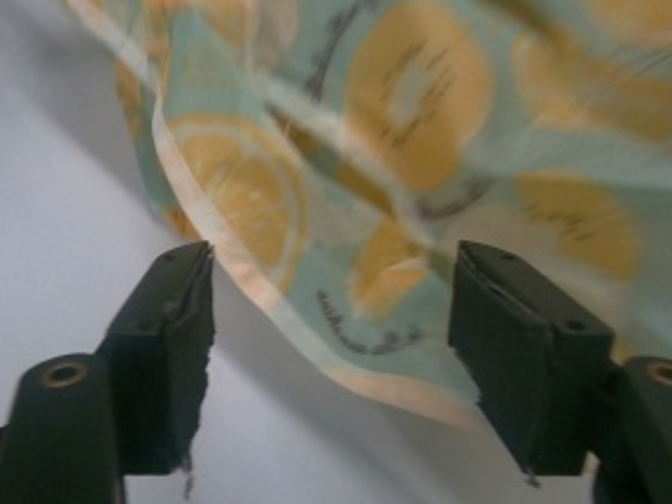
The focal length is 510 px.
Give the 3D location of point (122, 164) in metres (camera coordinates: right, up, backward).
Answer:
(-0.090, 0.037, -0.207)

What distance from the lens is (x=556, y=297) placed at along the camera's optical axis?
0.265 feet

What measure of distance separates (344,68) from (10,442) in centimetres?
12.7

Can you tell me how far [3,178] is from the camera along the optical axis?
21.1cm

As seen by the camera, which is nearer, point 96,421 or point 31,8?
point 96,421

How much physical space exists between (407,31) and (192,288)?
0.098 meters

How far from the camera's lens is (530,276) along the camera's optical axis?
8.8 centimetres

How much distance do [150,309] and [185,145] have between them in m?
0.093

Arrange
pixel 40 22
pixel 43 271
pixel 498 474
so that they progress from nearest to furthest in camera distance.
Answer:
pixel 498 474 < pixel 43 271 < pixel 40 22

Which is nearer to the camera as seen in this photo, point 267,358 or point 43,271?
point 267,358

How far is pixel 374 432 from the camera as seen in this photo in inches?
5.73

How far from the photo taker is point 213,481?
5.56 inches

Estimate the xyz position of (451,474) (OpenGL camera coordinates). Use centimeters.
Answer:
(3.1, -6.0, -13.8)

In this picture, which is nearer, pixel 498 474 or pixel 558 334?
pixel 558 334

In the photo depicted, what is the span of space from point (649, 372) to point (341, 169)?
0.315ft

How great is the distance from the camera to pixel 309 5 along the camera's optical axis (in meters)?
0.147

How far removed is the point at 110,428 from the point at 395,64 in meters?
0.122

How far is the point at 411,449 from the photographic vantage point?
5.61 inches

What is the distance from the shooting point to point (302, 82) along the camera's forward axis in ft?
0.503

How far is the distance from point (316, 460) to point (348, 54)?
0.381 feet

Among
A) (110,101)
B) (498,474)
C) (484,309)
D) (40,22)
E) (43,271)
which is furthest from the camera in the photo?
(40,22)

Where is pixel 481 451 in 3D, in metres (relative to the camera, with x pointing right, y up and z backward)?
(0.039, -0.054, -0.141)

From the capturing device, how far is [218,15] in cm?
15.4
